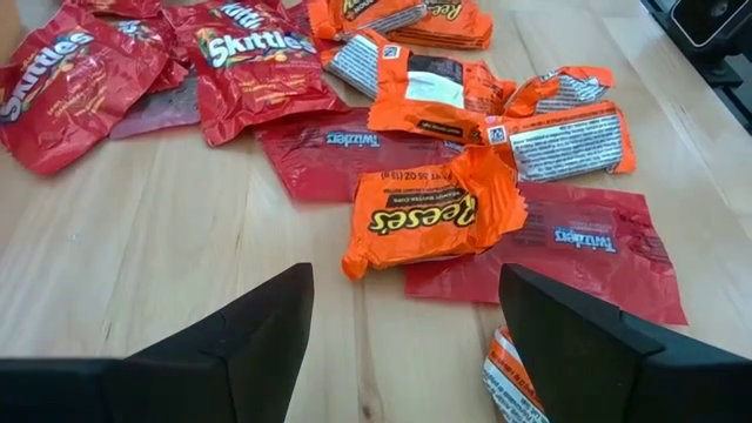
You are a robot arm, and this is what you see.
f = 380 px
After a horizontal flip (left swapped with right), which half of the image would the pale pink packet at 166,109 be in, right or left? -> right
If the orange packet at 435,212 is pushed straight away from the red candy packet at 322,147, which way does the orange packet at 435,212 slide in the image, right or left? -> right
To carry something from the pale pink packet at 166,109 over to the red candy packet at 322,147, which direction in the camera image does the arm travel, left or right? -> right
